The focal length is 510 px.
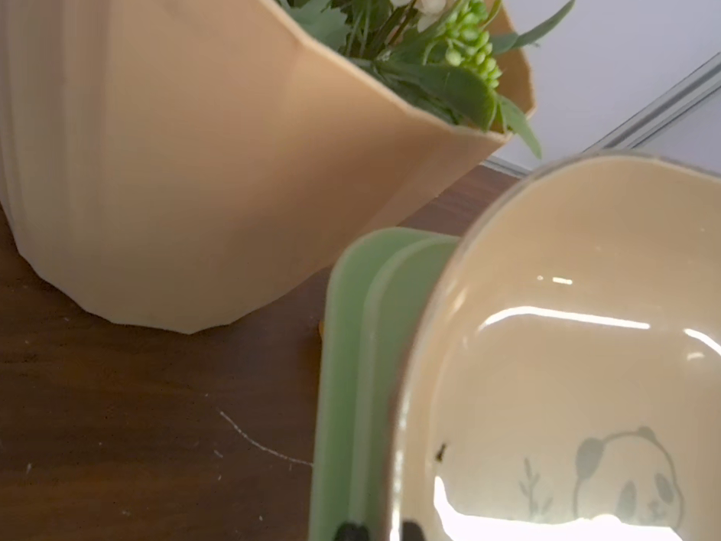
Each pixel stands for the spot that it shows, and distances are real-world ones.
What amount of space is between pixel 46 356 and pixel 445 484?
0.183 m

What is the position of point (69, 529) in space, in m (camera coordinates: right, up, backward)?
(-0.110, -0.091, -0.202)

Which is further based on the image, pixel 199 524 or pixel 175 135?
pixel 199 524

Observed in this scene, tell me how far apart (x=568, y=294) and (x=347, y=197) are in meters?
0.068

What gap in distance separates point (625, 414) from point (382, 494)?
0.299 ft

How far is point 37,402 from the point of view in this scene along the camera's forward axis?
8.40 inches

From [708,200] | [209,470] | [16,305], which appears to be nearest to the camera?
[708,200]

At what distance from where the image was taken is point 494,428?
0.129 metres

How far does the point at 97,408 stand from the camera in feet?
0.745

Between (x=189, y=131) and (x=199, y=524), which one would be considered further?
(x=199, y=524)

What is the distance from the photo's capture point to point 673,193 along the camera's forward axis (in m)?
0.118

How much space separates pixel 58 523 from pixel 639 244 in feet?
0.721

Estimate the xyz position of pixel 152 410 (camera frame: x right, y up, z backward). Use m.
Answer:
(-0.095, -0.059, -0.241)

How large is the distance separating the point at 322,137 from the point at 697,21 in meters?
0.592

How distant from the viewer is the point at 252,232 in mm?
167

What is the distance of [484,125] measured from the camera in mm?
150

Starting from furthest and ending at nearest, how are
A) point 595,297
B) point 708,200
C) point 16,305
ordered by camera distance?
point 16,305 > point 595,297 > point 708,200

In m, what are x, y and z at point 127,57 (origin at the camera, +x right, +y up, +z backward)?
(-0.057, 0.049, -0.125)

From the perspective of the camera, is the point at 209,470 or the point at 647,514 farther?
the point at 209,470

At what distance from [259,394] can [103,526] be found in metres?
0.090

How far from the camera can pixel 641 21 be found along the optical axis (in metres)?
0.518

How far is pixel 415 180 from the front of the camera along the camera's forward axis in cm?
15.7

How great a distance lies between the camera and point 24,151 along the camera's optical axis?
175 mm
